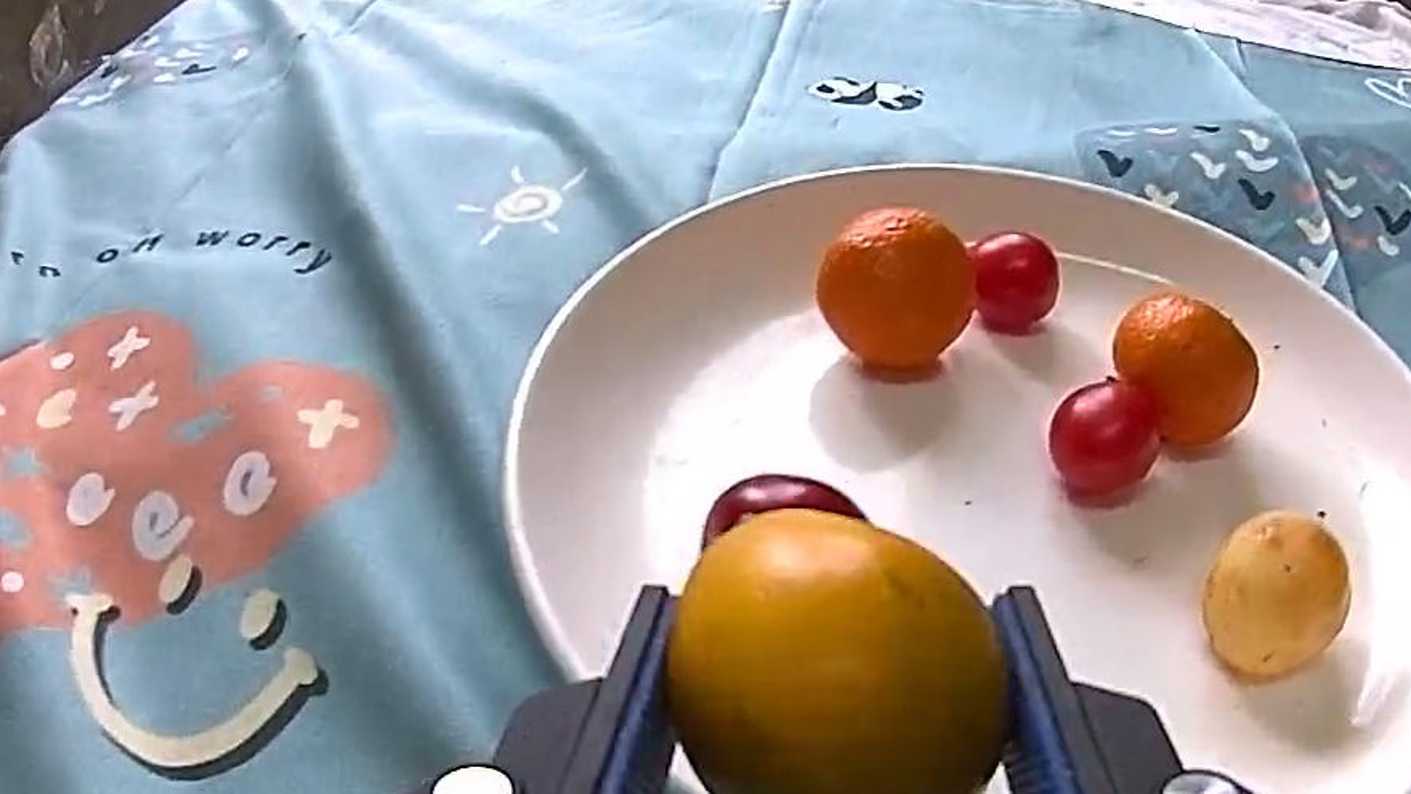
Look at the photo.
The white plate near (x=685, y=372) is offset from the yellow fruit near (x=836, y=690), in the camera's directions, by 4.2cm left, 2.9cm up and 18.5cm forward.
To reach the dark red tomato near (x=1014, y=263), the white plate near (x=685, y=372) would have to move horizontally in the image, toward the right.
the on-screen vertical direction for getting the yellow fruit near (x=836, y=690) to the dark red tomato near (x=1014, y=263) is up
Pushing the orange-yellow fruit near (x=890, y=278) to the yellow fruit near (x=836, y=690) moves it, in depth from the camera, closer
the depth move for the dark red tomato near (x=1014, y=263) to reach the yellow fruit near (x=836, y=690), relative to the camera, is closer
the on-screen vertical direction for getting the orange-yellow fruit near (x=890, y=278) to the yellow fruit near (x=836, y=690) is down
